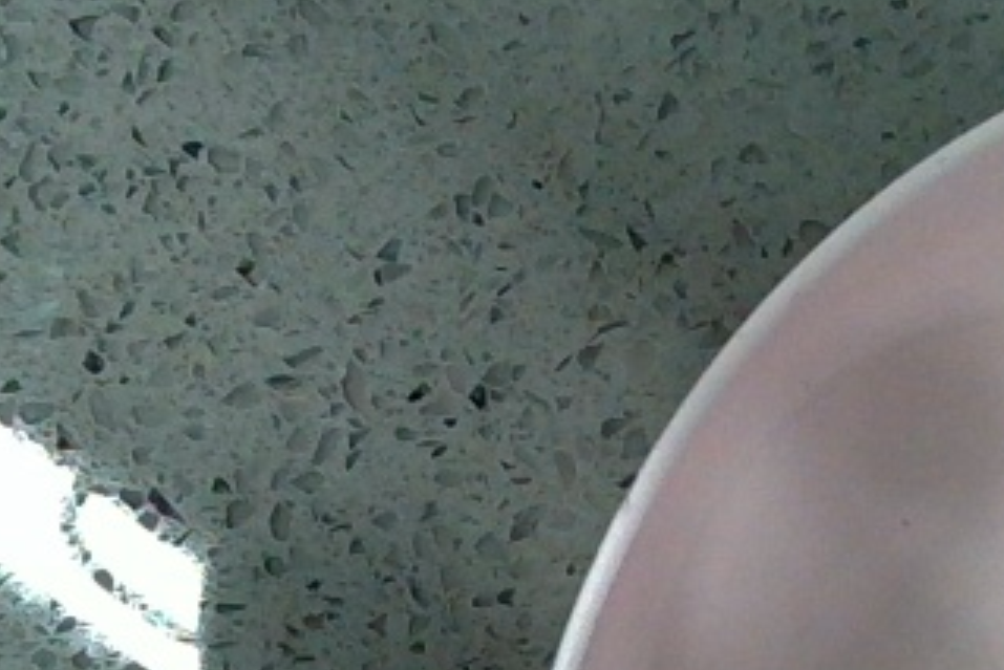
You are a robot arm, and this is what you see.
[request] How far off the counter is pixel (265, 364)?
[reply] about 0.0 centimeters
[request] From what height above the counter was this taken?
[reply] about 12.3 centimeters
